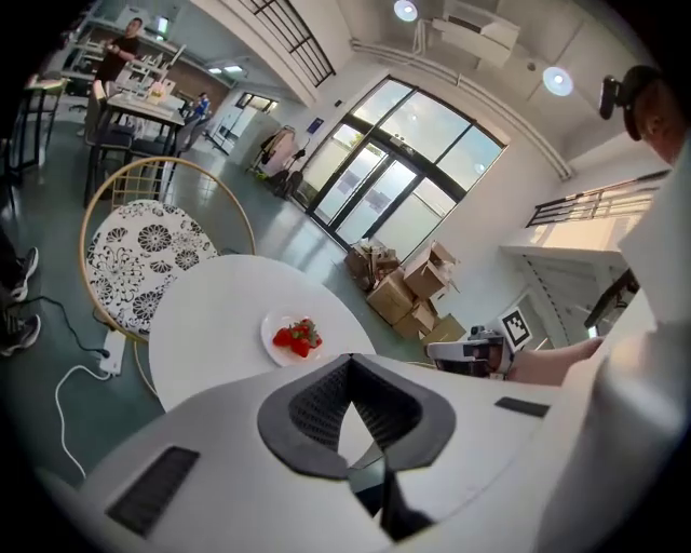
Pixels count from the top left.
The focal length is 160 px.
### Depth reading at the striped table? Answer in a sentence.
I can't spot any striped table.

